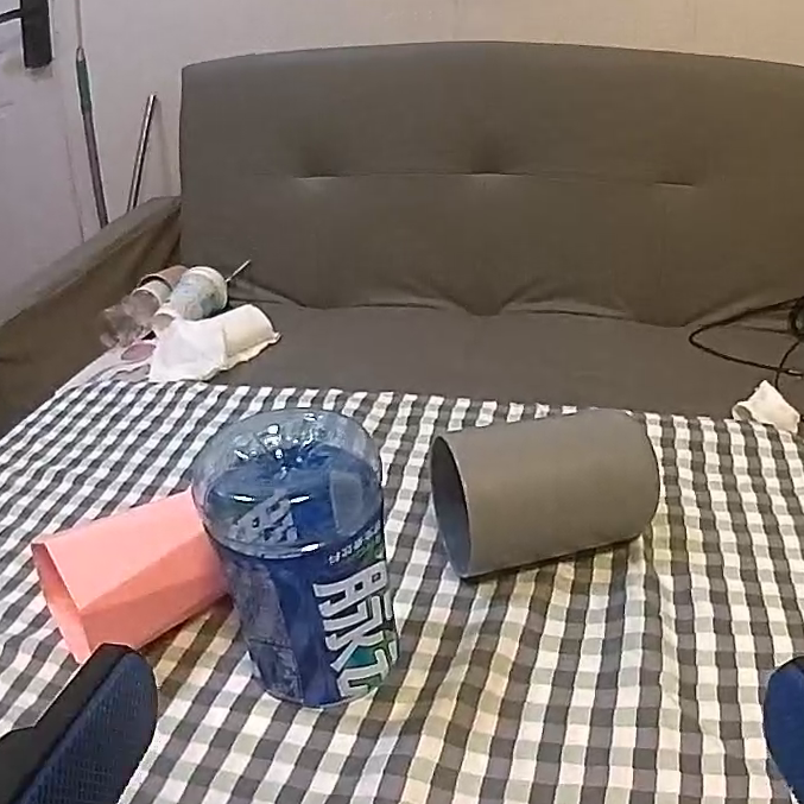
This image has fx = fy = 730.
Of the pink cup at (x=132, y=576) or the grey cup at (x=543, y=507), which one would someone be wrong to call the one on the right in this photo? The pink cup.
From this camera angle, which side of the grey cup at (x=543, y=507) should you avoid searching to find the pink cup at (x=132, y=576): left or right? Right.
